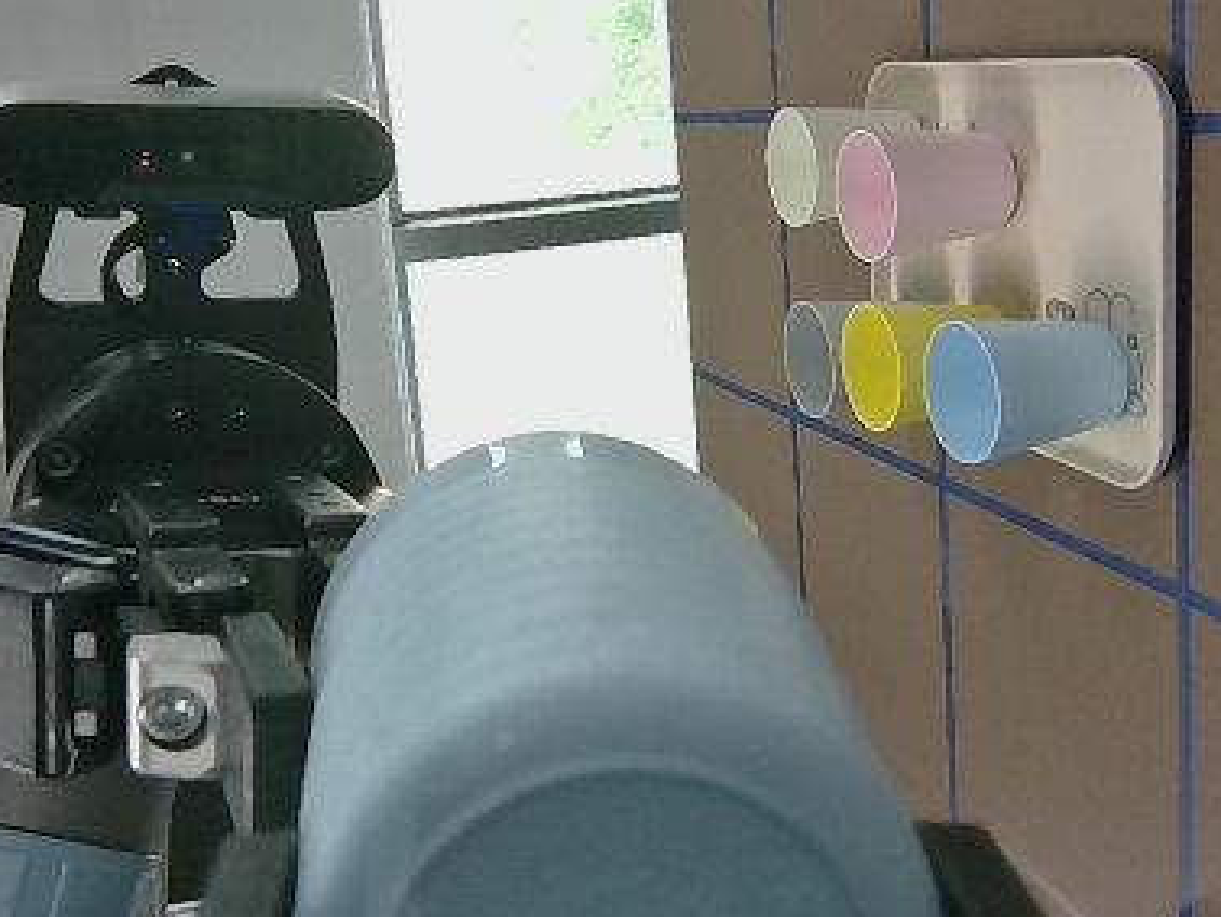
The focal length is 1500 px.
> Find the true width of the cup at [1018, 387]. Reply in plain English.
From the image, the width of the cup at [1018, 387] is estimated at 66 millimeters.
